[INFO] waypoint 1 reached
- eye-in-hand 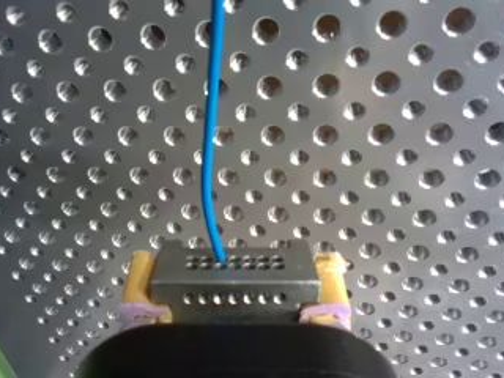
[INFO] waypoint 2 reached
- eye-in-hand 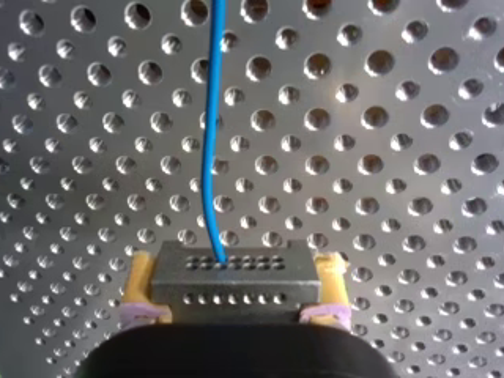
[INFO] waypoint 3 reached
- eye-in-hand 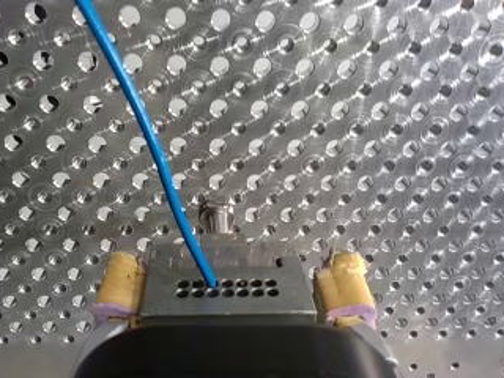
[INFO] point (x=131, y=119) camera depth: 22.9 cm
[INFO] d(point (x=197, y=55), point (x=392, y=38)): 9.0 cm
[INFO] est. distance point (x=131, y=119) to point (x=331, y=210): 11.8 cm
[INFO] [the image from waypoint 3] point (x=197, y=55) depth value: 21.9 cm
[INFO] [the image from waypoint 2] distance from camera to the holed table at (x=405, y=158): 18.2 cm
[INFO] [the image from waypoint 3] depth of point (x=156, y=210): 25.3 cm
